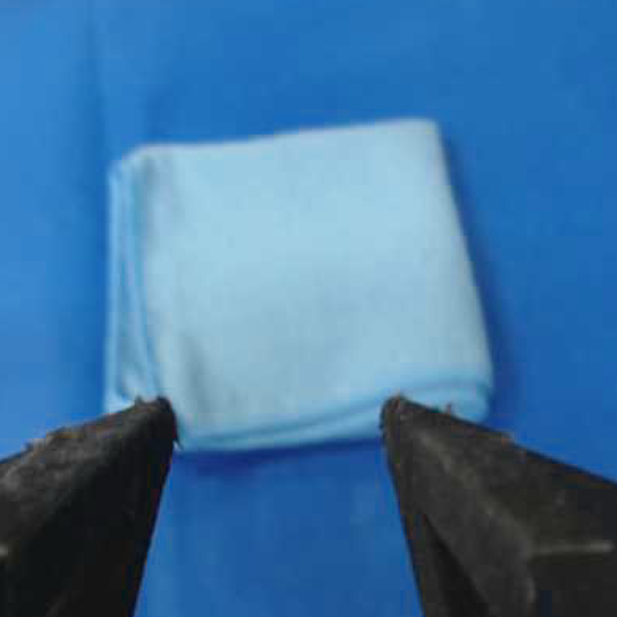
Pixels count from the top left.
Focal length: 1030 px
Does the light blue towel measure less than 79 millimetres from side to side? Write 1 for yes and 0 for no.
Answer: 0
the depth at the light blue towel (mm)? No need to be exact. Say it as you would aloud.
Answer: four hundred fourteen millimetres
